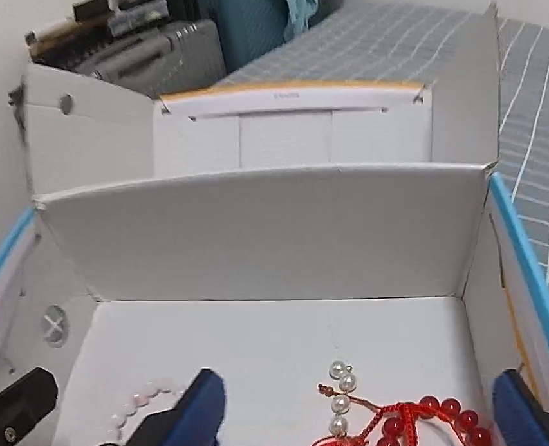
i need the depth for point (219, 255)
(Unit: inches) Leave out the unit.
11.3
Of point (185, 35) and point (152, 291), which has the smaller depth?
point (152, 291)
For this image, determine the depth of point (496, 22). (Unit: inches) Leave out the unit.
8.1
